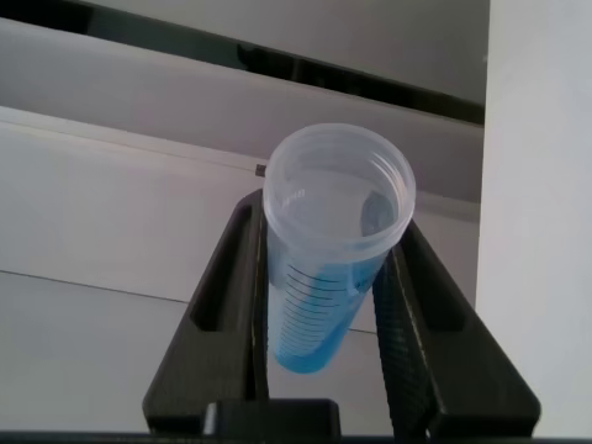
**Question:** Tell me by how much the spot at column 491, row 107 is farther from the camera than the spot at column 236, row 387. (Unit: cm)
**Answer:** about 31.3 cm

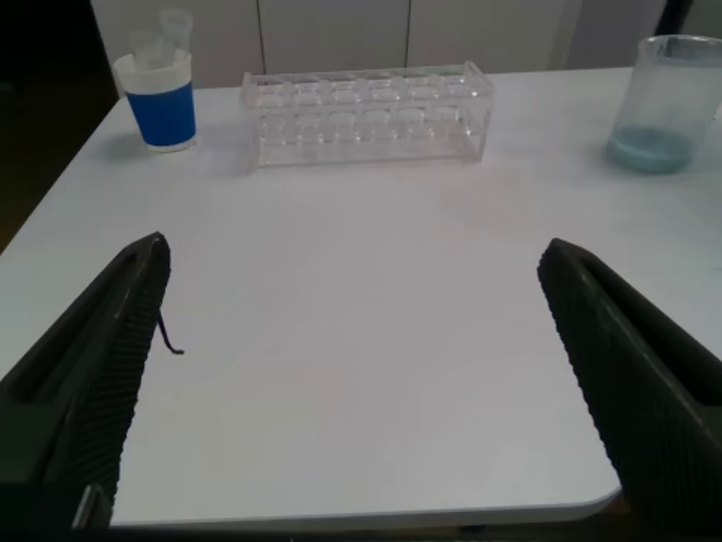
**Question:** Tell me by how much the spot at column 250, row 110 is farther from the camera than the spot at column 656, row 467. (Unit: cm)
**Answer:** about 37.5 cm

